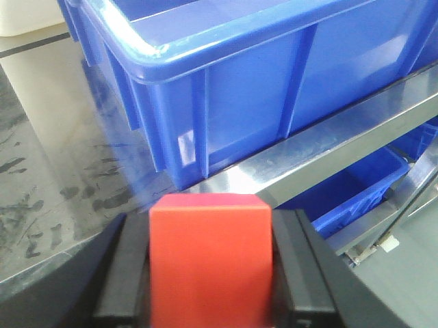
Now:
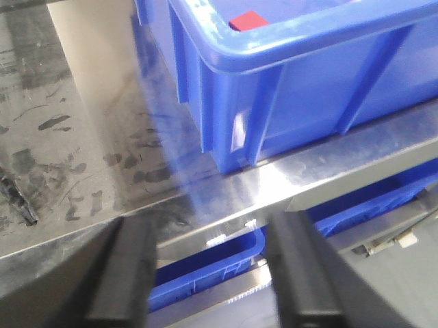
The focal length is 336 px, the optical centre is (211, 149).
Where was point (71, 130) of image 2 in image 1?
[27, 170]
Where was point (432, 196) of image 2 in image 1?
[399, 194]
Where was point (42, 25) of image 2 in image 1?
out of view
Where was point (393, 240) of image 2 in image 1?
[375, 246]
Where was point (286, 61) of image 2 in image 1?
[205, 66]
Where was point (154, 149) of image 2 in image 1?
[110, 177]
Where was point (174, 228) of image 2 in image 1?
hidden
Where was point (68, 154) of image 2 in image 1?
[25, 194]
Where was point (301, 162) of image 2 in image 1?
[251, 167]
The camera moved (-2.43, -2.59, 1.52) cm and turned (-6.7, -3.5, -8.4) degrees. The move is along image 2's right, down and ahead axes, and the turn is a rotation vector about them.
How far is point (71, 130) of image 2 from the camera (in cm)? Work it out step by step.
In image 1: (27, 170)
Lens distortion: small
Without the rotation = (27, 170) rotated by (6.7, 3.5, 8.4) degrees = (54, 106)
Parallax in y = 106 − 130 = -24 px
Pixels from centre = 106 − 149 = -43 px
Depth = (focal length × move down − pixels from centre × move ahead) / parallax = (336 × (-2.59) − (-43) × 1.52) / (-24) = (-870.24 − (-65.36)) / (-24) = -804.88 / (-24) = 33.5 cm
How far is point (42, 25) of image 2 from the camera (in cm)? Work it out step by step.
In image 1: out of view, so can't triangulate
Depth by eye ≈ 43.3 cm
